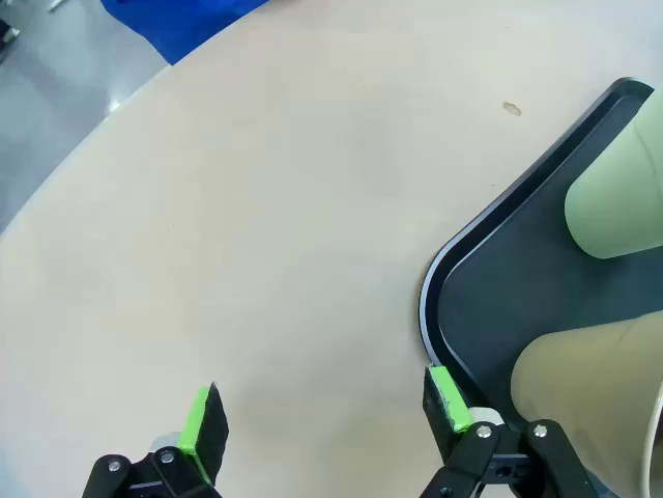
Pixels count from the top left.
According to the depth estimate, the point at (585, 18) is 27 centimetres from the camera.
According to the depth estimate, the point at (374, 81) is 27 centimetres from the camera.
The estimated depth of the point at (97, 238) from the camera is 28 centimetres.
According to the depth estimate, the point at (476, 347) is 23 centimetres from the camera.
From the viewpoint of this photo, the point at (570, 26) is 27 centimetres away.
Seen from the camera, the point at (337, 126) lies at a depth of 27 centimetres.
